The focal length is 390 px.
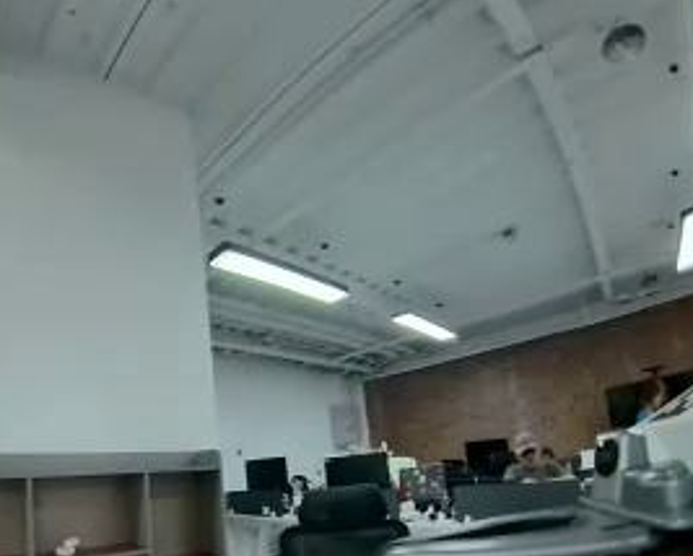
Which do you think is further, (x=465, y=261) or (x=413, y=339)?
(x=413, y=339)

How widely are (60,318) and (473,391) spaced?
218.94 inches

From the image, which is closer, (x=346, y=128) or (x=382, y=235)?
(x=346, y=128)

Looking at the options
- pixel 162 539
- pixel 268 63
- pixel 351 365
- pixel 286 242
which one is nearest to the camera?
pixel 162 539

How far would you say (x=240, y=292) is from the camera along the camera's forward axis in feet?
12.072

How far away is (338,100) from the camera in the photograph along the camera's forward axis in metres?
2.120

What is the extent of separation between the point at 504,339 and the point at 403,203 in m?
3.242

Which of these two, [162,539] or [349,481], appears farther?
[349,481]

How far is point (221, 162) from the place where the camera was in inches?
88.30

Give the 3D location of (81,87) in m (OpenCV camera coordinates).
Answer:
(-0.969, -0.868, 1.391)

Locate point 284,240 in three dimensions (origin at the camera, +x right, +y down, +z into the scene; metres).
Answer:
(-0.466, -0.300, 3.164)

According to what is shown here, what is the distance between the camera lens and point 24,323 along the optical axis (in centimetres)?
82.6

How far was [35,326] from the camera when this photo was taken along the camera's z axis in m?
0.847

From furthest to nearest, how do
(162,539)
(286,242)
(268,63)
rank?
(286,242) > (268,63) > (162,539)

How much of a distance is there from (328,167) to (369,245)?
106.8 cm

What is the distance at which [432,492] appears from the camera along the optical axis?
286.0 centimetres

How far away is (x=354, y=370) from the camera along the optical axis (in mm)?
5510

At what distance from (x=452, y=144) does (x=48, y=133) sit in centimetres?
217.9

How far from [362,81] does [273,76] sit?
42.9cm

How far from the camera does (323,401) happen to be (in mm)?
5290

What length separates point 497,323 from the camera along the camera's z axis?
5626mm

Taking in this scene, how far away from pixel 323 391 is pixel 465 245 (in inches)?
108.42

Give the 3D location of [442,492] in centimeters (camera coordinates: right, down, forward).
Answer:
(83.9, 155.7, 287.0)
